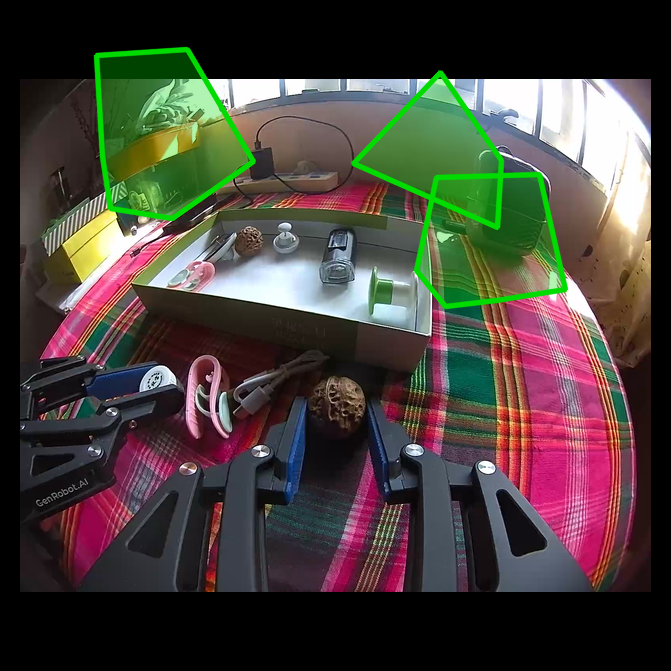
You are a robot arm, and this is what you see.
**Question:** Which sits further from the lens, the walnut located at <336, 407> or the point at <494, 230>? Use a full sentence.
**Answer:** Comparing the walnut located at <336, 407> and the point at <494, 230>, the more distant object is the point at <494, 230>.

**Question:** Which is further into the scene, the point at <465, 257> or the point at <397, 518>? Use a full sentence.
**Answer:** Between the point at <465, 257> and the point at <397, 518>, the greater distance from the camera belongs to the point at <465, 257>.

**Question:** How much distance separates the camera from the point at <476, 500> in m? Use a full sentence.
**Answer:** The distance from the camera to the point at <476, 500> is 0.055 meters.

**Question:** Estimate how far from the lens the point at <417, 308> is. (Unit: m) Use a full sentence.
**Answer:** The range from the camera to the point at <417, 308> is 0.173 meters.

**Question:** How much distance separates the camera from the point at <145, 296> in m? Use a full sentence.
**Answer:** The range from the camera to the point at <145, 296> is 0.162 meters.

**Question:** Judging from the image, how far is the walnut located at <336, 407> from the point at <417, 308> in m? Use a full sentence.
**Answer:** The real-world distance between the walnut located at <336, 407> and the point at <417, 308> is approximately 0.106 meters.

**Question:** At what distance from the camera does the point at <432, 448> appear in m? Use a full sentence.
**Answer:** Measured from the camera, the point at <432, 448> is 0.113 meters away.

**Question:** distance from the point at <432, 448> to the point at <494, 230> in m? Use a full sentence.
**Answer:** Measured in 3D, the distance from the point at <432, 448> to the point at <494, 230> is 0.263 meters.

